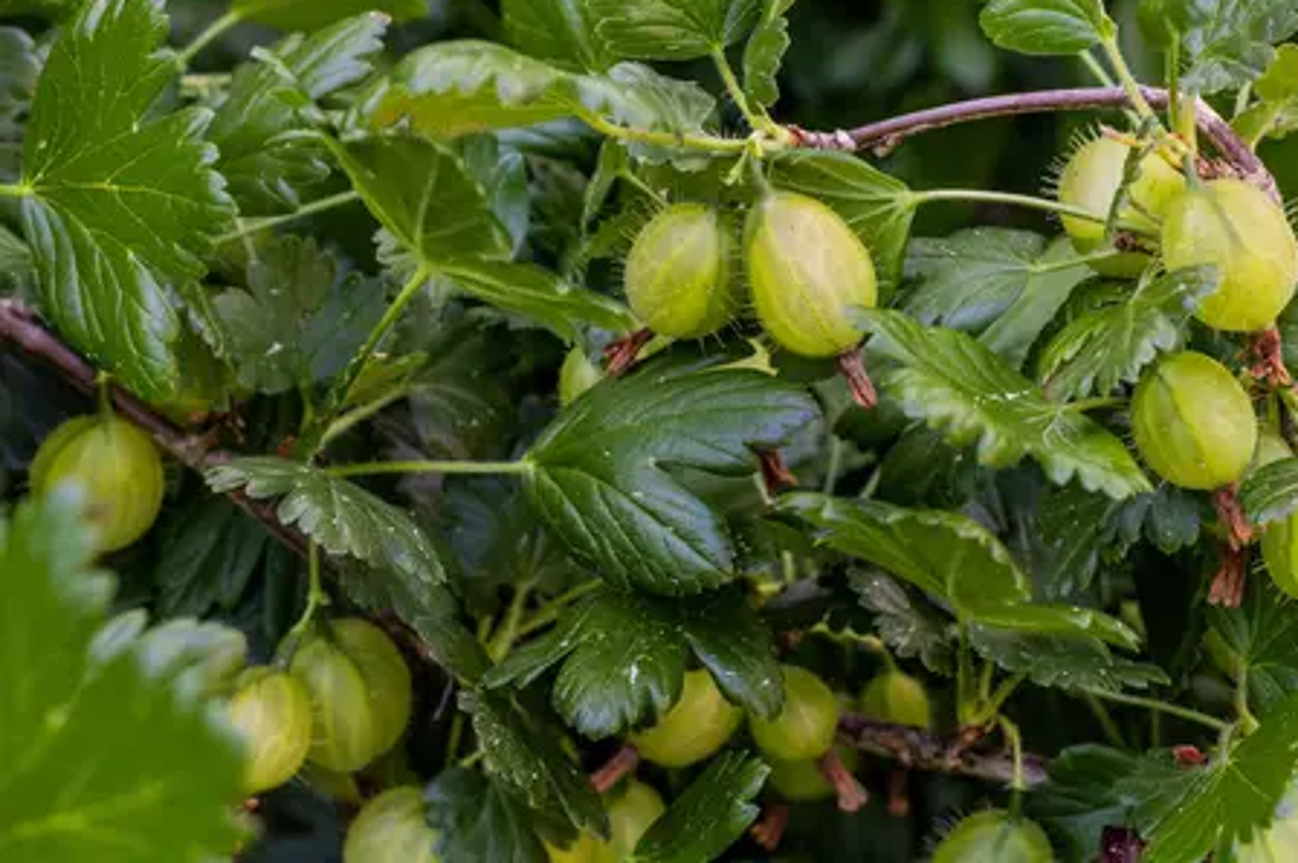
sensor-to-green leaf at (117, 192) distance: 12.2 in
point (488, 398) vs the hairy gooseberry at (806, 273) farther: point (488, 398)
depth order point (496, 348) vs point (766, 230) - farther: point (496, 348)
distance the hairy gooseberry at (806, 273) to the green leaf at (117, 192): 3.2 in
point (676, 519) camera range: 12.0 in
